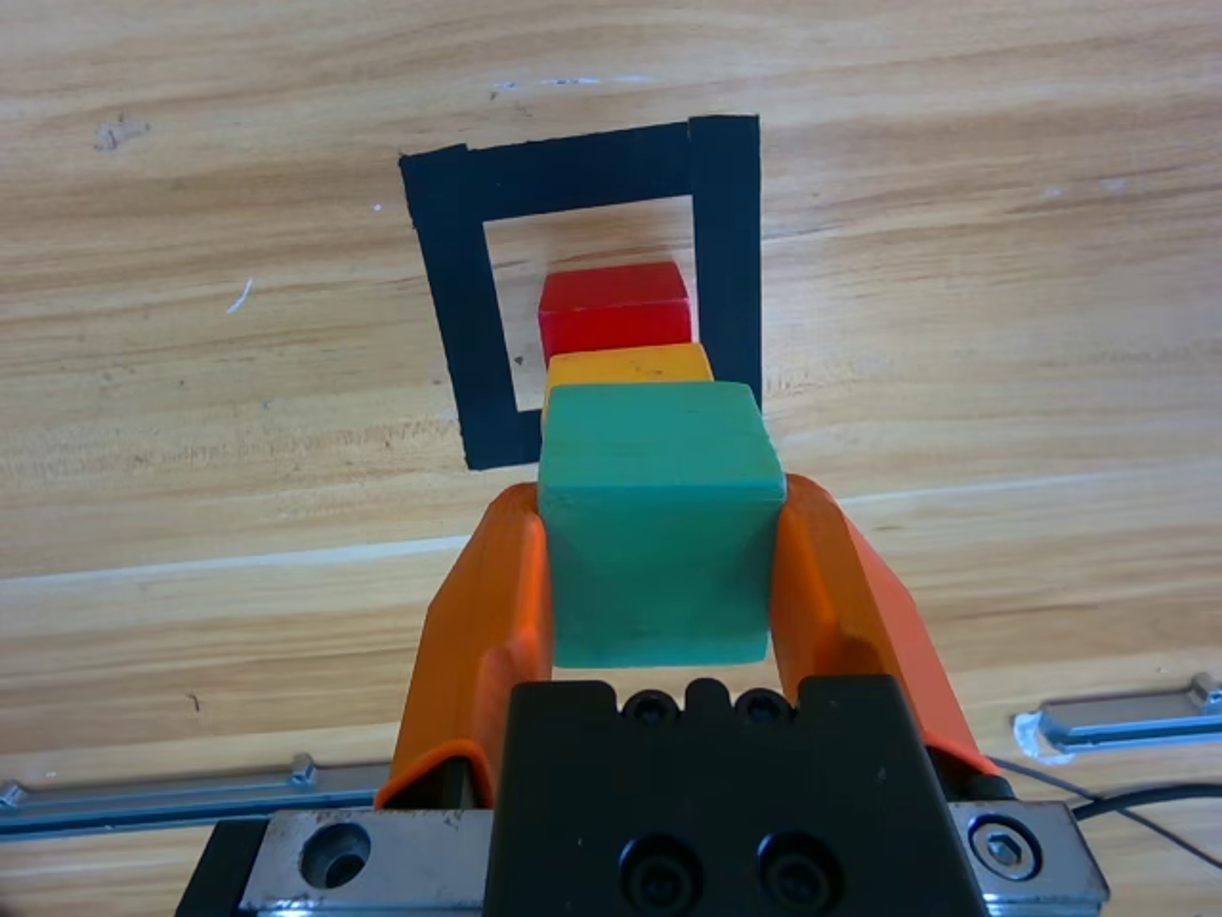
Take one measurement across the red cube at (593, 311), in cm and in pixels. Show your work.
Physical span ≈ 3.9 cm
Opposite edges: (539, 318), (688, 299)
Span in the image = √((688 - 539)² + (318 - 299)²) = 150 px
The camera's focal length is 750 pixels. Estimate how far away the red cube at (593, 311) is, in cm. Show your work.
Depth = focal length × physical span / span in the image = 750 × 3.9 / 150 = 19.5 cm
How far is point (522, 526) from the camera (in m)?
0.12
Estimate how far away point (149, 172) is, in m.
0.21
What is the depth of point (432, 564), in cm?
28.2
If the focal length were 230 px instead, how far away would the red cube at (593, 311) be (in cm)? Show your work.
Depth = focal length × physical span / span in the image = 230 × 3.9 / 150 = 6.0 cm
